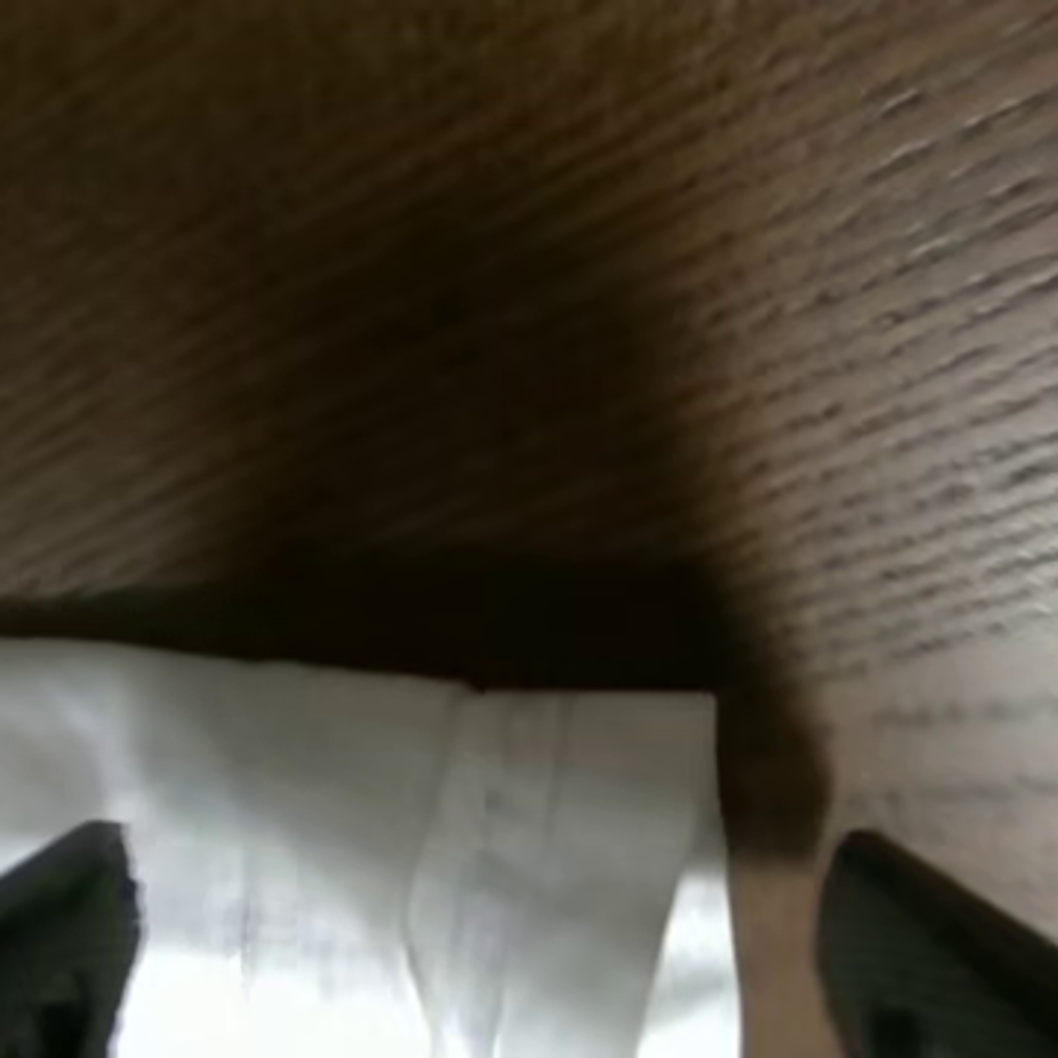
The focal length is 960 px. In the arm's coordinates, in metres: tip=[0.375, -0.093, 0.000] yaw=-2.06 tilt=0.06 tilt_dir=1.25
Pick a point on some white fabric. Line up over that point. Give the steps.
White fabric: pixel (421, 847)
Going straight down, the gripper lands at: (476, 852)
Gap right in the image ~ -0.005 m
Gap up in the image ~ -0.001 m
Image right, in the arm's axes = (cos(yaw), sin(yaw)) = (cos(-2.06), sin(-2.06)) = (-0.470, -0.883)
Image up, in the arm's axes = (-sin(yaw), cos(yaw)) = (0.883, -0.470)
Move = gap right * image right + gap up * image up = -0.005 * (-0.470, -0.883) + (-0.001) * (0.883, -0.470) = (0.001, 0.005) m
Target = tip + move = (0.375, -0.093) + (0.001, 0.005) = (0.376, -0.088) m
Distance to move = sqrt(0.001**2 + 0.005**2) = 0.005 m
Lined up before moving (within 0.02 m)? 0.005 < 0.02, so yes
